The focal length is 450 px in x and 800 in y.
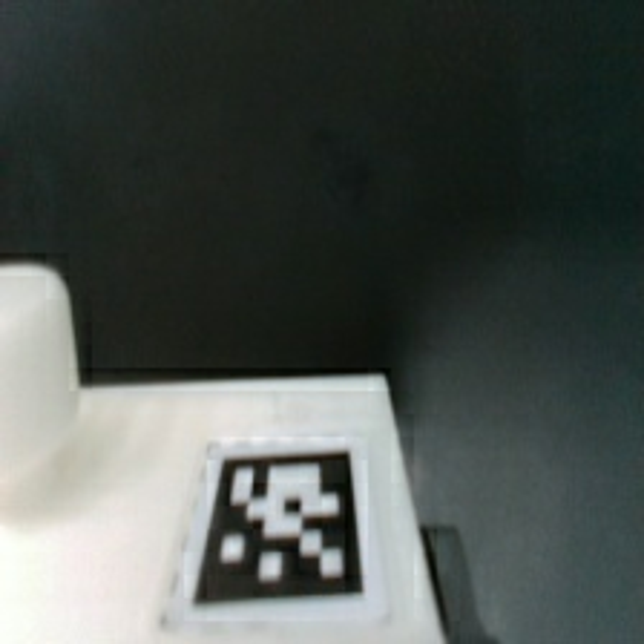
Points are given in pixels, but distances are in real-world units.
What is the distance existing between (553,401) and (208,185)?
7.9 centimetres

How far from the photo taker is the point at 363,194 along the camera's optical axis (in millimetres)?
93

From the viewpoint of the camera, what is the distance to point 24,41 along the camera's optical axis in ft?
0.29

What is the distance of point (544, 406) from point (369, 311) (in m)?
0.04

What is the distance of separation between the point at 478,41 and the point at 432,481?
2.11 inches

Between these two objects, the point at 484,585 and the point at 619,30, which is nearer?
the point at 619,30

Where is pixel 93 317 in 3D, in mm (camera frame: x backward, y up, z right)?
(-98, 0, -50)

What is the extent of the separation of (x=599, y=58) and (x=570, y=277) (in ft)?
0.08

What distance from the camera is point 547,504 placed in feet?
0.34

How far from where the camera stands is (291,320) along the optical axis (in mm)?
98

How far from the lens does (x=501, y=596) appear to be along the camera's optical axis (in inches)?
4.27

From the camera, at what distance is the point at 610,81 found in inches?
3.52

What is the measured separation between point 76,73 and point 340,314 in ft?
0.20

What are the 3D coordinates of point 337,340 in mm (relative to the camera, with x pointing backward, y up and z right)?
(-98, -3, 2)

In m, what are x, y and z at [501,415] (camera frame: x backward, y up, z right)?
(-0.101, -0.012, 0.039)

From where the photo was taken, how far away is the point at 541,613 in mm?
109

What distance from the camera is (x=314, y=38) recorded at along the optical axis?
0.09 metres

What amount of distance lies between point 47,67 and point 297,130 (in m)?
0.05

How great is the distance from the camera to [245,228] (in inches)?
3.72
